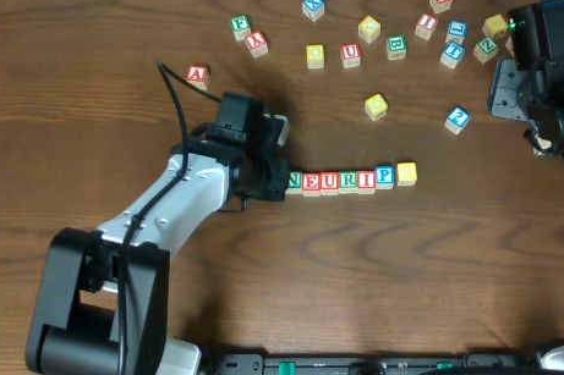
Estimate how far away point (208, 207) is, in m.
0.59
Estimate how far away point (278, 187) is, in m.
0.80
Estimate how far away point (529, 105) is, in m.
0.52
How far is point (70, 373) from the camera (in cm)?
43.9
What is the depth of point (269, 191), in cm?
80.4
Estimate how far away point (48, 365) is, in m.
0.44
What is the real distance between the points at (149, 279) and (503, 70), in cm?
42.3
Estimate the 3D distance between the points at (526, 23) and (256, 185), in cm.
41.7
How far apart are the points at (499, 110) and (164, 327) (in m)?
0.41
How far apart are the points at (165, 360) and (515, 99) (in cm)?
46.9
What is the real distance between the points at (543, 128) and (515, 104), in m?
0.15
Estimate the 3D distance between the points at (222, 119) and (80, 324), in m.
0.32
